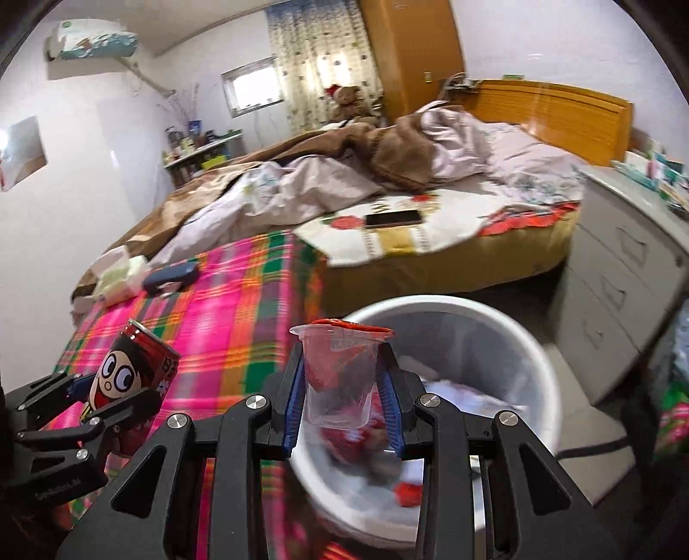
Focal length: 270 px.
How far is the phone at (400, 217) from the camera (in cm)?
72.9
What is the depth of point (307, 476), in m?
0.16
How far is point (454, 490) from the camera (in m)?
0.04
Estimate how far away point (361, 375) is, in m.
0.10
